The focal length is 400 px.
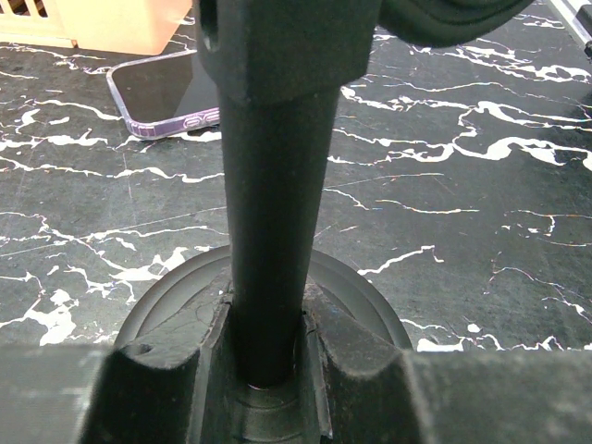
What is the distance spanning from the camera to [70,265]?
6.82 inches

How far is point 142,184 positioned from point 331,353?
0.559 feet

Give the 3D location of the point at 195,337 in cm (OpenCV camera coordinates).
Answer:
(-2.0, 2.3, 7.9)

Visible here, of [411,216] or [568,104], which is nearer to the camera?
[411,216]

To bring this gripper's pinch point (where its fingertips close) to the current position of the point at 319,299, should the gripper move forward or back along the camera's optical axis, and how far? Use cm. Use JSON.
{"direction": "back", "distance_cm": 4.3}

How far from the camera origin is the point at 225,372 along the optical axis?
96 mm

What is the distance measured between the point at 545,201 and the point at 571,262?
4.1cm

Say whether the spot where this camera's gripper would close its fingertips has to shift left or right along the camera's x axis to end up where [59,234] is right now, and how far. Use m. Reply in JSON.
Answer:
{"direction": "left", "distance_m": 0.102}

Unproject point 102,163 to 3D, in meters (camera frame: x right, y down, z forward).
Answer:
(-0.108, -0.033, 0.217)

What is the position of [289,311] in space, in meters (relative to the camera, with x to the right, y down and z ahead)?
(-0.002, 0.021, 0.096)

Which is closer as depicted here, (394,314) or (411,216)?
(394,314)

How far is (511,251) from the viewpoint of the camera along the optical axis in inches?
7.86

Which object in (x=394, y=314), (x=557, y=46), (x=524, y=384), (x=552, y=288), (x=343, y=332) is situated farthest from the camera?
(x=557, y=46)

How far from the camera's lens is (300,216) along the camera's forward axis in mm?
72

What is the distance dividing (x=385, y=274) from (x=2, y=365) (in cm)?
16.7

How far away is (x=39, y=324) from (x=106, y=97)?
0.163 metres

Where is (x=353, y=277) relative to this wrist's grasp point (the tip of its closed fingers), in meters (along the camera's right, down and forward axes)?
(0.034, 0.003, 0.017)

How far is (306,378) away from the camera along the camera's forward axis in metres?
0.098

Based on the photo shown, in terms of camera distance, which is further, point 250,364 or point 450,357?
point 250,364

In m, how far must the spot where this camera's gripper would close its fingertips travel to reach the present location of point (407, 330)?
0.065

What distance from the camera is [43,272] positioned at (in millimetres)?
170

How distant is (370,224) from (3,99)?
0.247 metres

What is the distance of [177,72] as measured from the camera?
0.262 metres

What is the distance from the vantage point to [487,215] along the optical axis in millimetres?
214

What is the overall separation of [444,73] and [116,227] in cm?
26.0

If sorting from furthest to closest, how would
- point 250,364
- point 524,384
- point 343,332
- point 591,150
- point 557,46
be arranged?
point 557,46
point 591,150
point 250,364
point 343,332
point 524,384

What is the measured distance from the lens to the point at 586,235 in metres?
0.211
